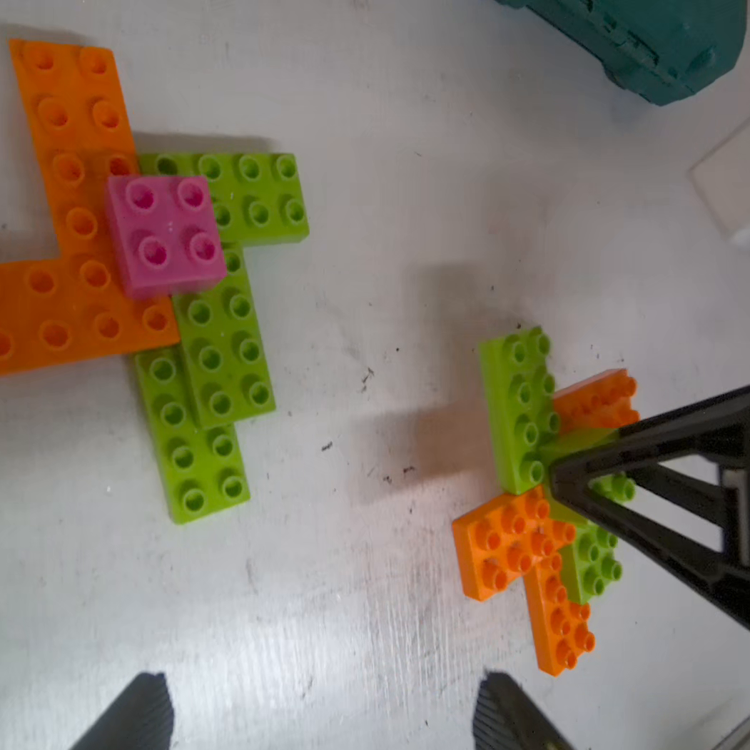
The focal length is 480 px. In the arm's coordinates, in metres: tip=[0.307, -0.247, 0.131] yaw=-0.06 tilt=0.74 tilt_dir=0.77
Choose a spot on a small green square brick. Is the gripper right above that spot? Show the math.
Small green square brick: pixel (195, 453)
Going straight down, the gripper lands at: (175, 573)
Error right in the image ≈ 0.003 m
Error up in the image ≈ 0.045 m
Image right, in the arm's axes = (cos(yaw), sin(yaw)) = (cos(-0.06), sin(-0.06)) = (0.998, -0.060)
Image up, in the arm's axes = (-sin(yaw), cos(yaw)) = (0.060, 0.998)
Move = error right · image right + error up · image up = 0.003 · (0.998, -0.060) + 0.045 · (0.060, 0.998) = (0.006, 0.045) m
Target = tip + move = (0.307, -0.247) + (0.006, 0.045) = (0.313, -0.202) m
Length of the move = √(0.006² + 0.045²) = 0.045 m
Lined up (within 0.02 m)? 0.045 ≥ 0.02, so no
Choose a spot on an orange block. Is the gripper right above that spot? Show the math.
Orange block: pixel (509, 536)
Going straight down, the gripper lands at: (175, 573)
Error right in the image ≈ 0.144 m
Error up in the image ≈ 0.008 m
Image right, in the arm's axes = (cos(yaw), sin(yaw)) = (cos(-0.06), sin(-0.06)) = (0.998, -0.060)
Image up, in the arm's axes = (-sin(yaw), cos(yaw)) = (0.060, 0.998)
Move = error right · image right + error up · image up = 0.144 · (0.998, -0.060) + 0.008 · (0.060, 0.998) = (0.144, -0.001) m
Target = tip + move = (0.307, -0.247) + (0.144, -0.001) = (0.451, -0.248) m
Length of the move = √(0.144² + (-0.001)²) = 0.144 m
Lined up (within 0.02 m)? 0.144 ≥ 0.02, so no
